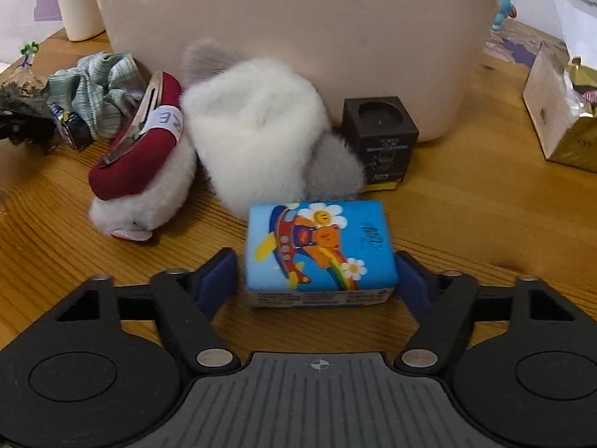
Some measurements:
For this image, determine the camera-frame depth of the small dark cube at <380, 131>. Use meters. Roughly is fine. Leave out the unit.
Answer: 0.17
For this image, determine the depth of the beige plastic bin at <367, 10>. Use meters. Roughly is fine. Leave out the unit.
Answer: 0.16
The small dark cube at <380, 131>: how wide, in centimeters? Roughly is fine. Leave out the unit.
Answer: 4
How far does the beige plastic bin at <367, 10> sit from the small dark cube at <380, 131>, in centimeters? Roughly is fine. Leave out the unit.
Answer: 6
